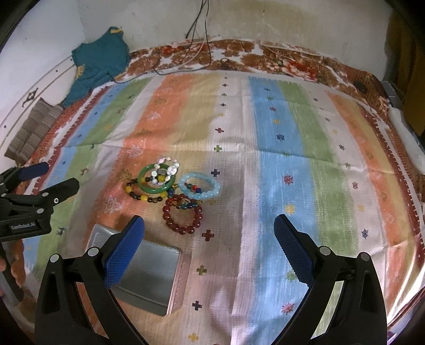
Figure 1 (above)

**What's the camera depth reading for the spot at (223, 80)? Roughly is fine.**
Looks like 51 centimetres.

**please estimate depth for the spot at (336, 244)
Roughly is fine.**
Close to 21 centimetres.

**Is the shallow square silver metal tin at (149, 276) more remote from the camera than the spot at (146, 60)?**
No.

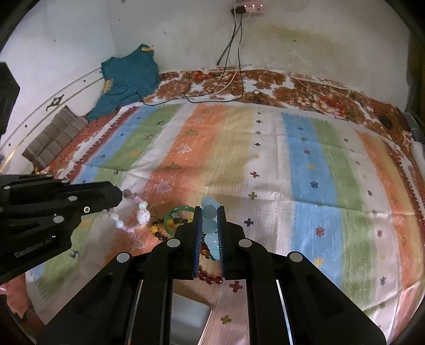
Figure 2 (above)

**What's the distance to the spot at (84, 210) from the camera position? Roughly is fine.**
About 8 centimetres.

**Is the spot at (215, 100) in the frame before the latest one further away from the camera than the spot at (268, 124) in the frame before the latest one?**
Yes.

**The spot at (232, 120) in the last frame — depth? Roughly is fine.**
The camera is 51 centimetres from the spot at (232, 120) in the last frame.

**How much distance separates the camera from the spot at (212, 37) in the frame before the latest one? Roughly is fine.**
About 68 centimetres.

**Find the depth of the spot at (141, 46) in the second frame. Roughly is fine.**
About 78 centimetres.

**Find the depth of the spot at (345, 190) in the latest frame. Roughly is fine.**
About 29 centimetres.

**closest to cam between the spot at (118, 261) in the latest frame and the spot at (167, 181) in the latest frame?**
Closer: the spot at (118, 261) in the latest frame

